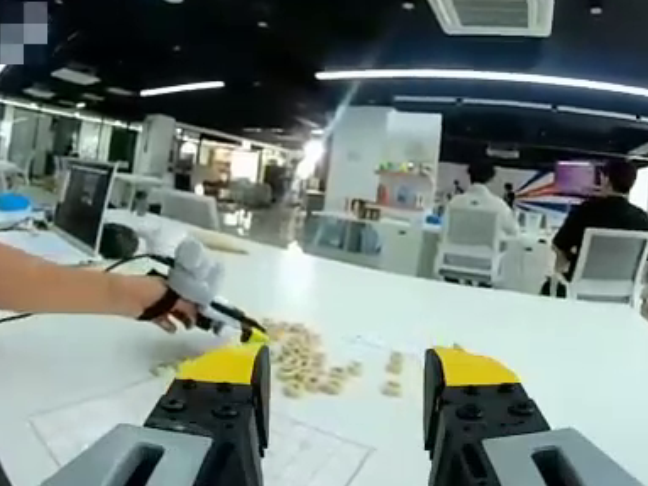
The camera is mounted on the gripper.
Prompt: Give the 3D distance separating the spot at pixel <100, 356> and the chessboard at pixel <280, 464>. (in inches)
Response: That's roughly 11.8 in.

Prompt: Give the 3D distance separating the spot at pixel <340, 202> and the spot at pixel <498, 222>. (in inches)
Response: That's roughly 97.1 in.

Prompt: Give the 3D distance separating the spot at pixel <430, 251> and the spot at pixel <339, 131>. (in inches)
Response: That's roughly 85.5 in.

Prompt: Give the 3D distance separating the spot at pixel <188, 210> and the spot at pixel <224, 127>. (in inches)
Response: That's roughly 140.0 in.

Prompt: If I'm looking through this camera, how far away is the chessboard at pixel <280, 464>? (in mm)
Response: Maybe 307 mm.

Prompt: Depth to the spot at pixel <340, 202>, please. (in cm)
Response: Looks like 482.2 cm.

